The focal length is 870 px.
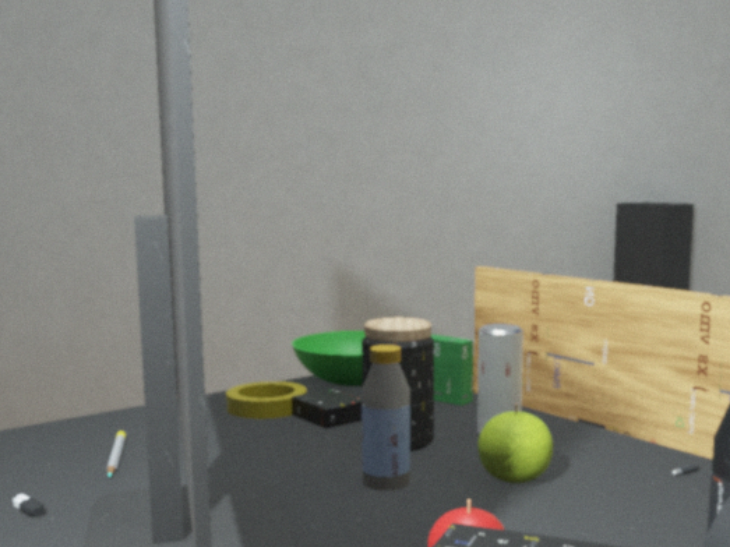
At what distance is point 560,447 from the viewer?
99.1 centimetres

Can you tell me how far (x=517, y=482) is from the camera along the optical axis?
2.823 feet

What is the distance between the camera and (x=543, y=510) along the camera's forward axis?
80.5cm

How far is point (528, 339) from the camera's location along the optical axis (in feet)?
4.862

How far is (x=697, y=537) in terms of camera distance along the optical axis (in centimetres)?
73.3

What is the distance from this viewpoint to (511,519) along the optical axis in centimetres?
78.4
